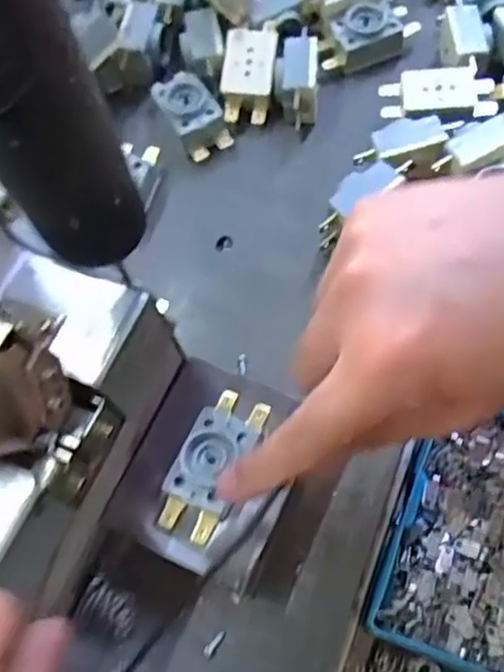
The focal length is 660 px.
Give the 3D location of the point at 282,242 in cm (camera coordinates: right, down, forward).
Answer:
(1.7, -4.9, 34.6)

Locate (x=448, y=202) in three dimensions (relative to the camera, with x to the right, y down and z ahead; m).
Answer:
(0.062, -0.042, 0.205)

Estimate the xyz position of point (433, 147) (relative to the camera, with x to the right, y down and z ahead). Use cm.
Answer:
(9.1, -9.4, 32.7)

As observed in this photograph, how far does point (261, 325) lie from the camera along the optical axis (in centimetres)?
32.9

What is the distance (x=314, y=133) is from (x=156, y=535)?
9.02 inches

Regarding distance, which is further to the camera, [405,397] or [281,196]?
[281,196]

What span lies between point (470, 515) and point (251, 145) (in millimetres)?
225

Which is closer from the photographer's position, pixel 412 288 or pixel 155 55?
pixel 412 288

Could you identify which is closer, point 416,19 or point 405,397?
point 405,397

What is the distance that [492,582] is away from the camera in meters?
0.282

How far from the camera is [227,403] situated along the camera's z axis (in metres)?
0.284

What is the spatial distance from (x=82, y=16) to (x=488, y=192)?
0.863 ft

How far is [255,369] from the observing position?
0.318 meters

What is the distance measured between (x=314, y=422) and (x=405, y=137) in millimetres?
188

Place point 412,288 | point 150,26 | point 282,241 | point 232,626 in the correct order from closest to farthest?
point 412,288, point 232,626, point 282,241, point 150,26

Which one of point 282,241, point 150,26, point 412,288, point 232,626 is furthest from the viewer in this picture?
point 150,26

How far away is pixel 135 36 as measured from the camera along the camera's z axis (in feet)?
1.246

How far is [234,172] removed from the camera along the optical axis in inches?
14.34

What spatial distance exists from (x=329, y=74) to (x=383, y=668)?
0.309 meters

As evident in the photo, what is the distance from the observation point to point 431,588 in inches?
11.20

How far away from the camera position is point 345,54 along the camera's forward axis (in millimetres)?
377

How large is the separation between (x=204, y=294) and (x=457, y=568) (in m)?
0.177

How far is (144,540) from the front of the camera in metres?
0.263
